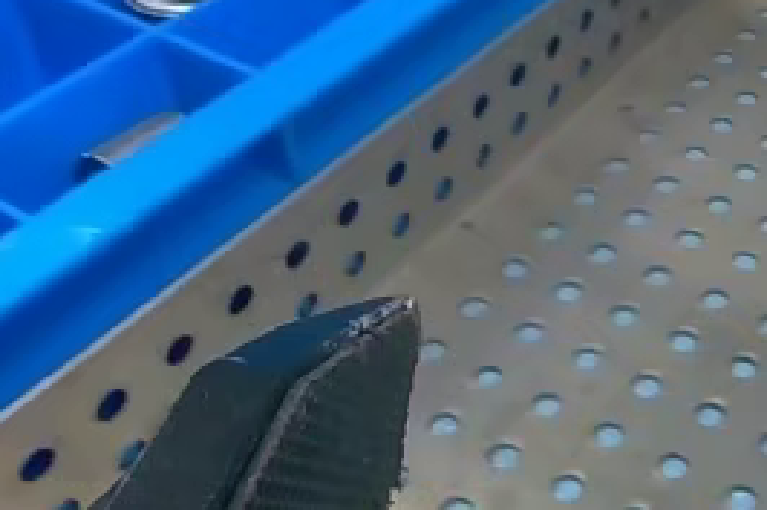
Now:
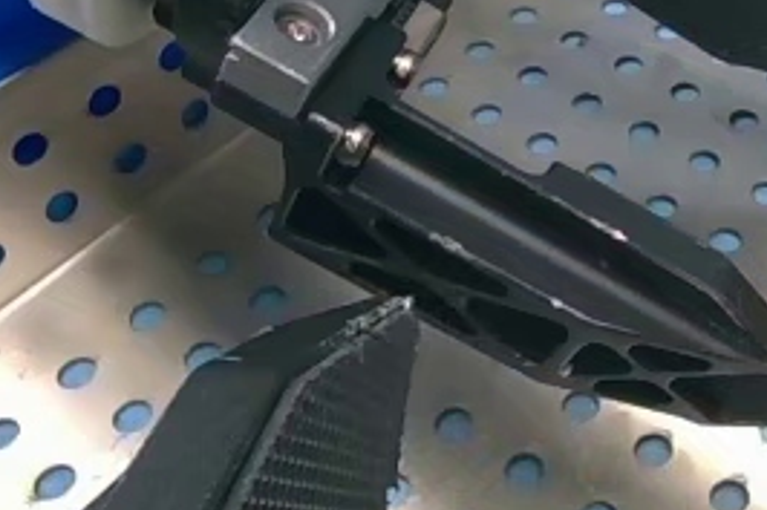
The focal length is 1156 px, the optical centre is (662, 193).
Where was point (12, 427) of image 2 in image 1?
out of view
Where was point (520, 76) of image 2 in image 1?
out of view
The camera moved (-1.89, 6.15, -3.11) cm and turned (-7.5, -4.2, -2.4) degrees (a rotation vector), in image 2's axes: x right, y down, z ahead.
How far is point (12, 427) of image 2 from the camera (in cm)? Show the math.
Same point in image 1: out of view, so can't triangulate
Depth ≈ 20.1 cm
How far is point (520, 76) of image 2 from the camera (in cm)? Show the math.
Same point in image 1: out of view, so can't triangulate
Depth ≈ 26.7 cm
